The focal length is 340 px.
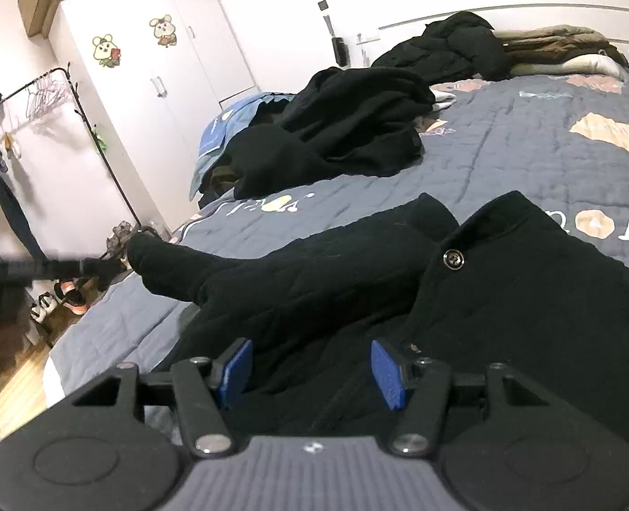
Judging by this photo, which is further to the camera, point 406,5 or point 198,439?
point 406,5

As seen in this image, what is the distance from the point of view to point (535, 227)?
0.877ft

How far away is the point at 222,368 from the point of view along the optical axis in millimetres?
96

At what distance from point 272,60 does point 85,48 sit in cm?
133.1

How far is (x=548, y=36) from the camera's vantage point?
86.2 centimetres

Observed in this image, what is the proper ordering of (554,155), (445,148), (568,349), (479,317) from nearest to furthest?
(568,349) → (479,317) → (554,155) → (445,148)

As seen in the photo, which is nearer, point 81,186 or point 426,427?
point 426,427

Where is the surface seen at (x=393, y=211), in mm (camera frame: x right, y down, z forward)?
(92, -52, 383)

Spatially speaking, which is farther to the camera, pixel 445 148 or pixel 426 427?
pixel 445 148

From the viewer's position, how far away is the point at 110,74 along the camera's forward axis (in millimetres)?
1525

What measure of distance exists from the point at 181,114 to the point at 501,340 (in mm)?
2246

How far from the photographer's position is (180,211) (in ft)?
6.799

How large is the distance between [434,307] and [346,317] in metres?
0.077

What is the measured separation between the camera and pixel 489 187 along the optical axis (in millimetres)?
462

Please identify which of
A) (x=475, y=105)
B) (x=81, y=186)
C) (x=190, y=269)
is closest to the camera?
(x=190, y=269)

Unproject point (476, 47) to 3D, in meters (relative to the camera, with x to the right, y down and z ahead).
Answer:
(0.630, -0.817, 1.015)

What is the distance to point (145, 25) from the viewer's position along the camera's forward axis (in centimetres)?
160.1

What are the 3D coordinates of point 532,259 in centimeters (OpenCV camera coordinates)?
(18.8, 0.2, 24.6)

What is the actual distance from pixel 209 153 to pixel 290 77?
1364 mm

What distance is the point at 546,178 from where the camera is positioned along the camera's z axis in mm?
428

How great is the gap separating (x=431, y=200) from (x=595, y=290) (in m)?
0.195

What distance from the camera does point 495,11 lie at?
110.5 cm

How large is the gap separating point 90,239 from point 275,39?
1919 millimetres
